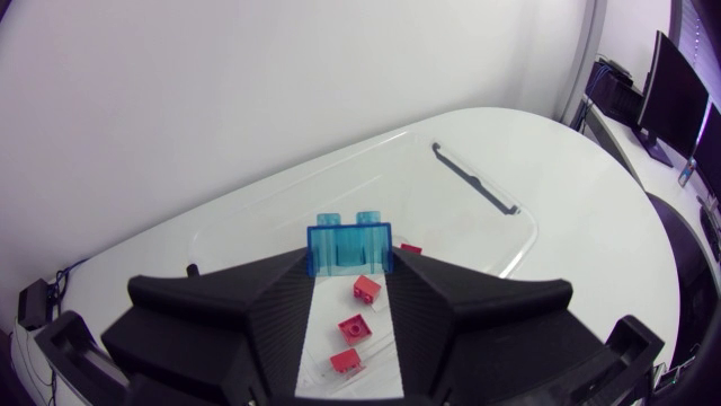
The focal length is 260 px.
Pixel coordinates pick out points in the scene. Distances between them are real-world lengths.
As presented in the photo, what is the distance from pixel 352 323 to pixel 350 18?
18.50 inches

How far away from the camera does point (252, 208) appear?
0.731 feet

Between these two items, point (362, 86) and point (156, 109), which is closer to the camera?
point (156, 109)

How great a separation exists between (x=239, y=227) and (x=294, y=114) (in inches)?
11.43

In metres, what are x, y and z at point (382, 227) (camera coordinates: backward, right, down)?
(-0.098, 0.013, 0.017)

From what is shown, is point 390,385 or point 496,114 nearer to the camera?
point 390,385

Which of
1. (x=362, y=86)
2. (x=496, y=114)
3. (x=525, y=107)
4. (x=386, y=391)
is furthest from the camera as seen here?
(x=525, y=107)

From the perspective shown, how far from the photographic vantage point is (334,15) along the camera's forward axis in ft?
1.18

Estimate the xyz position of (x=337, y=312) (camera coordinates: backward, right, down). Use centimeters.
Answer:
(-31.3, -1.7, 17.4)

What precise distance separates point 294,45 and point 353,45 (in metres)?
0.11

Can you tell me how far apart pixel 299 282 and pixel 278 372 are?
3.2 centimetres

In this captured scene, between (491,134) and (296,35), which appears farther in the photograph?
(491,134)

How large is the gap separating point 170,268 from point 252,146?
0.28 m

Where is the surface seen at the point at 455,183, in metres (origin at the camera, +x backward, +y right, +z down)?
(-0.277, 0.122, -0.001)

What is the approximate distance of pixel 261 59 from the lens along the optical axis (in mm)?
357

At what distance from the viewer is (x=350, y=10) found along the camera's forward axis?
36.7 cm

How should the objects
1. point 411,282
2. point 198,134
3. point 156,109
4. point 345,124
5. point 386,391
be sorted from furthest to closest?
point 345,124, point 198,134, point 156,109, point 386,391, point 411,282

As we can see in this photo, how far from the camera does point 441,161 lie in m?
0.28

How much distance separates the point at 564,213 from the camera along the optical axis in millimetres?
388

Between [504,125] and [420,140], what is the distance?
0.48 m

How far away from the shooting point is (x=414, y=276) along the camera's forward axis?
0.220ft

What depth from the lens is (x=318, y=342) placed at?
0.28m

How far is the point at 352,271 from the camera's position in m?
0.10
